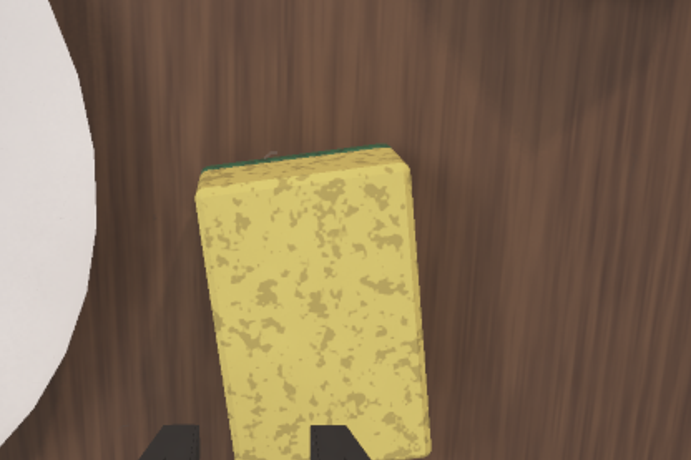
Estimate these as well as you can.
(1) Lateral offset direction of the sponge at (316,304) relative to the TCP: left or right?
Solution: Right
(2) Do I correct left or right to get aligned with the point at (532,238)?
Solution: Right
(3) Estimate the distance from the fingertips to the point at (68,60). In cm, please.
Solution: 13.7 centimeters
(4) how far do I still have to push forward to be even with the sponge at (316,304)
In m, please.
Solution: 0.108 meters
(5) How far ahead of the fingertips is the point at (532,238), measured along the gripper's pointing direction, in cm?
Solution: 14.1 centimeters
